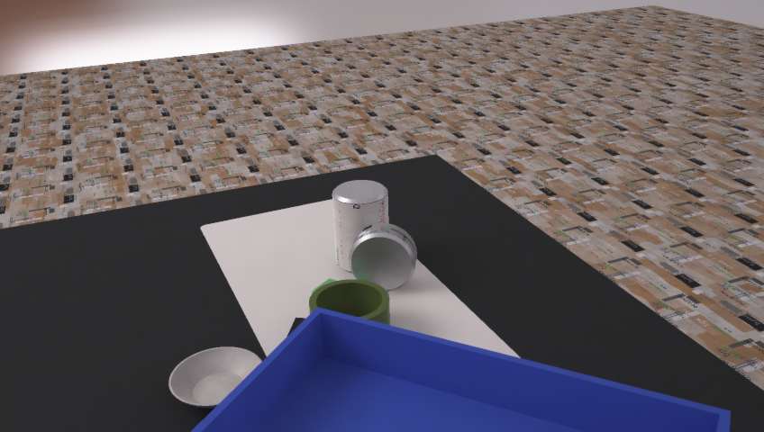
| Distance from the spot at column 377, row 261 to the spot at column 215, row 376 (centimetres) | 24.8 |
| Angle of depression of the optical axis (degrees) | 25 |
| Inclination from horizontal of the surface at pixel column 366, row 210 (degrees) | 90 |
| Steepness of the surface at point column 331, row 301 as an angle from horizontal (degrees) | 90 |
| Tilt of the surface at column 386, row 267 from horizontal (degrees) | 90 |
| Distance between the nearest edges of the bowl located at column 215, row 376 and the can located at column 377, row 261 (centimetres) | 19.0 |
